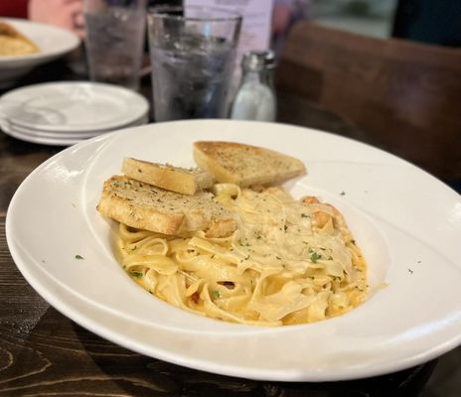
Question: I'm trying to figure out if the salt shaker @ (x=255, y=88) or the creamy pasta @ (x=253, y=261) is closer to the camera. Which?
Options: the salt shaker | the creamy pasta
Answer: the creamy pasta

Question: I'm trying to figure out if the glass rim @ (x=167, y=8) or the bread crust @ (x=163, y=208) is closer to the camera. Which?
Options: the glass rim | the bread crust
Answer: the bread crust

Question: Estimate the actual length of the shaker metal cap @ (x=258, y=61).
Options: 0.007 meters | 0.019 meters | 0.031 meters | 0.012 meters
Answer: 0.031 meters

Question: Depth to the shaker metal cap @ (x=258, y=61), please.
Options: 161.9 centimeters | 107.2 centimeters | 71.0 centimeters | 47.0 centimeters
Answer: 71.0 centimeters

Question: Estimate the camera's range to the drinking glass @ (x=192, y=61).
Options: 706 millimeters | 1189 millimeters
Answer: 706 millimeters

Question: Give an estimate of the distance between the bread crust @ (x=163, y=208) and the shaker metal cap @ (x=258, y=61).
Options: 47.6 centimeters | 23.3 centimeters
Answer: 23.3 centimeters

